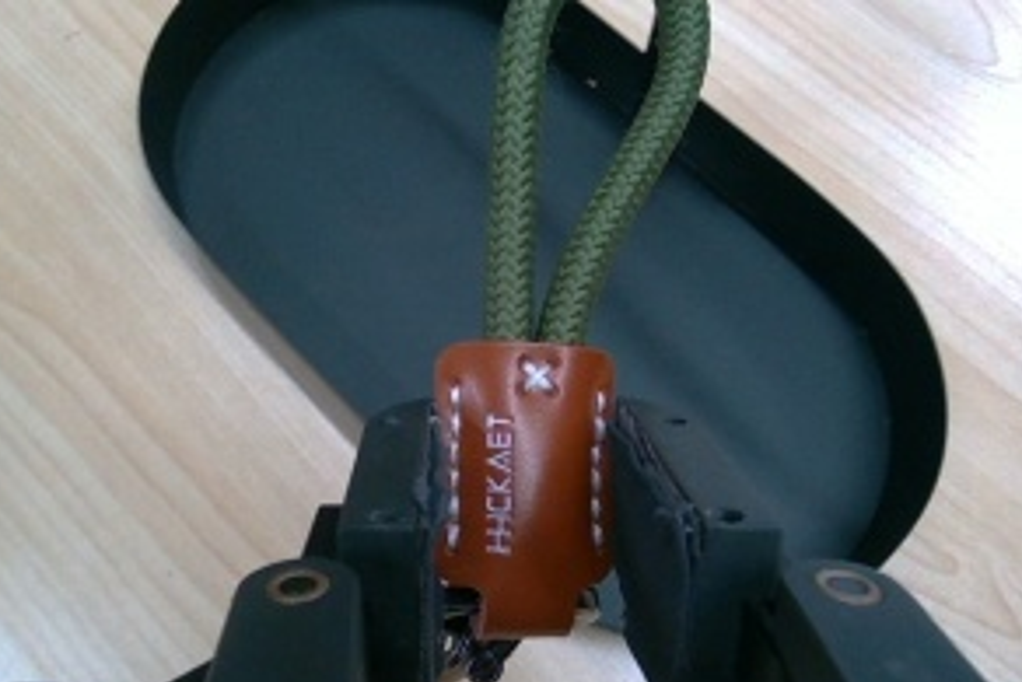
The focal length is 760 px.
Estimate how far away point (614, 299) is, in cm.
26.4
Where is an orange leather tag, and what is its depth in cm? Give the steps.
Location: (526, 393)
Opposite edges: (525, 344), (525, 634)
Span in pixels = 634 − 344 = 290 px
Actual span ≈ 3.7 cm
Distance from the camera = focal length × actual span / span in pixels = 760 × 3.7 / 290 = 9.7 cm
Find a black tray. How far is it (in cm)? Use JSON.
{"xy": [316, 99], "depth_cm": 29.2}
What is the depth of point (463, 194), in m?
0.278
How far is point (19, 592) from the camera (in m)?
0.245
